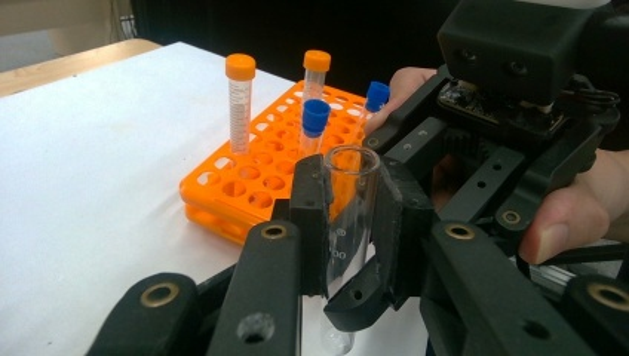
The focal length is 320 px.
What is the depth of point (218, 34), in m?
1.291
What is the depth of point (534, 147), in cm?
12.8
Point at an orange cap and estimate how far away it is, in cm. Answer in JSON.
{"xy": [241, 63], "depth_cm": 22.3}
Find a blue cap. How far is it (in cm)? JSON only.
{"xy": [315, 114], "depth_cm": 18.8}
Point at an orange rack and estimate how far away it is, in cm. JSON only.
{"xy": [230, 189], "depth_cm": 25.0}
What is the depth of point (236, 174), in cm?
25.6
